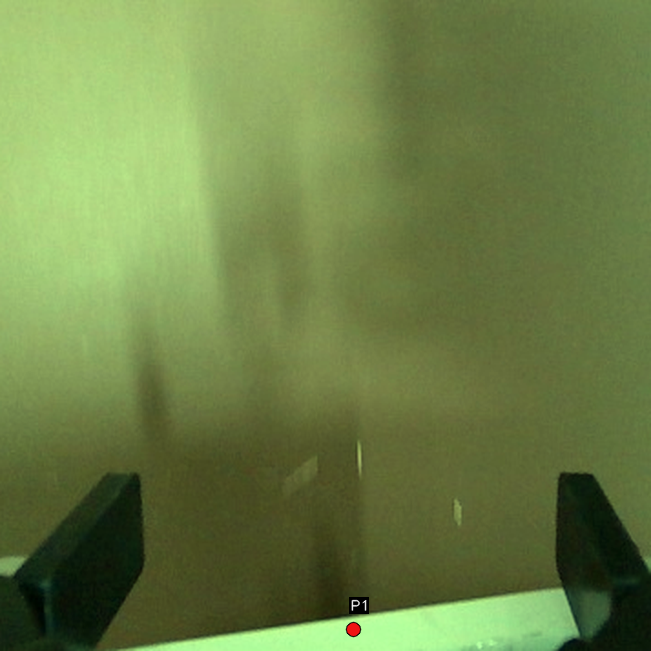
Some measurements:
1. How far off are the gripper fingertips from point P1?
Estimated at 3 cm.
